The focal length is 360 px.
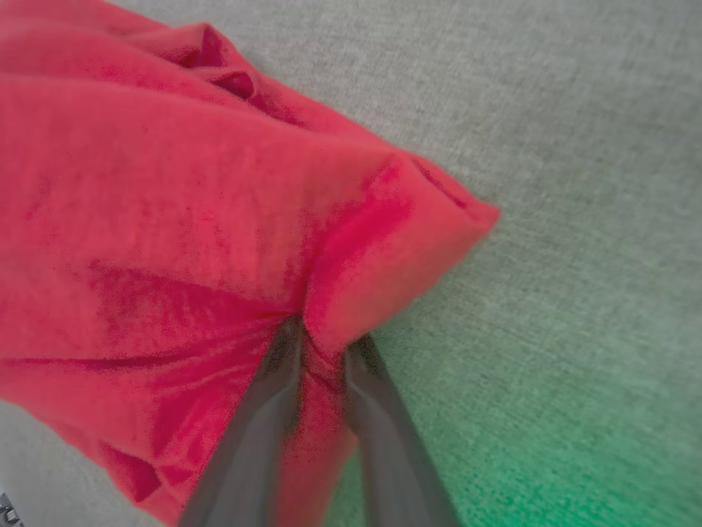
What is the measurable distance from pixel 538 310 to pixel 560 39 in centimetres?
6.7

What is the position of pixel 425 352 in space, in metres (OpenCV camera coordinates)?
(0.017, 0.021, 0.086)

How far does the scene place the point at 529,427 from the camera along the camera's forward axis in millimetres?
78

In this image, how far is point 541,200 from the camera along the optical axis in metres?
0.09

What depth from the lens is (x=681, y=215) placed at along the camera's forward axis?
77 millimetres

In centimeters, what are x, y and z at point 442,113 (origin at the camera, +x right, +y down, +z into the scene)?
(2.3, -3.9, 9.6)

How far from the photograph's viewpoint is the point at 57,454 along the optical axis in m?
0.14

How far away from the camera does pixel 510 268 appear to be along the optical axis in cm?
8.4

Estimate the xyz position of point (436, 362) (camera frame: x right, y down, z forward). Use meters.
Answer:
(0.019, 0.023, 0.086)

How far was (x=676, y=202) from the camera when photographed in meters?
0.08

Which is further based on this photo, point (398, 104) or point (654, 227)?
point (398, 104)

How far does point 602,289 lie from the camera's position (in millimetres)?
78

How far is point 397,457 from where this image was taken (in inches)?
2.41

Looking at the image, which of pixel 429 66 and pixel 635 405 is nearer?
pixel 635 405

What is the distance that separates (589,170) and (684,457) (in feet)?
0.19

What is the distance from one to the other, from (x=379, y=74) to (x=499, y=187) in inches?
1.87

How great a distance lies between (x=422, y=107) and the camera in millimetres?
98

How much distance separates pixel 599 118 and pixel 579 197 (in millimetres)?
19

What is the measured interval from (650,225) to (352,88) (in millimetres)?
79

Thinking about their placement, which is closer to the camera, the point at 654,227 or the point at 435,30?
the point at 654,227

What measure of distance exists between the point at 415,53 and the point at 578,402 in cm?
9.4
